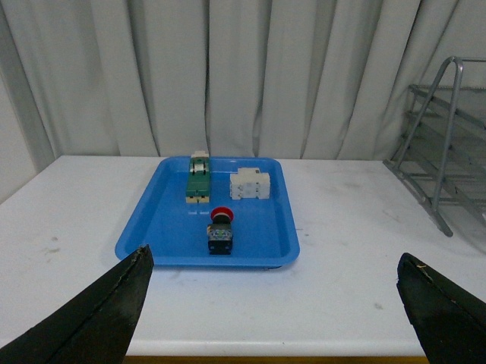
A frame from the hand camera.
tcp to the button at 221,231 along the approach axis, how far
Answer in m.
Still 0.281 metres.

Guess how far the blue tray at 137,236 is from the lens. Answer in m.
Looks like 0.475 metres.

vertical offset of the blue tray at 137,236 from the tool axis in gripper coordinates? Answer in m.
You'd move 0.236 metres down.

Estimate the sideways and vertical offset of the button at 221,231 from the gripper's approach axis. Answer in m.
Move 0.040 metres left and 0.215 metres down.

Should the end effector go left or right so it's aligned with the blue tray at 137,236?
The answer is left.

